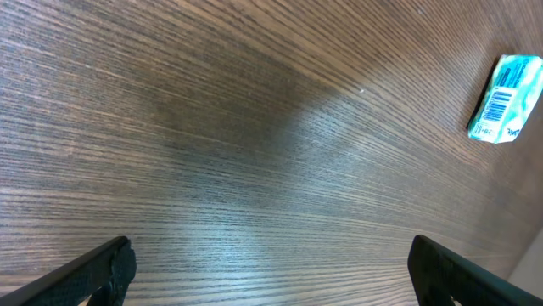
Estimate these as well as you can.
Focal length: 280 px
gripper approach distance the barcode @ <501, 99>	16.3 cm
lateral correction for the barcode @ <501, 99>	right
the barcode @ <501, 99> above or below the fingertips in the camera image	above
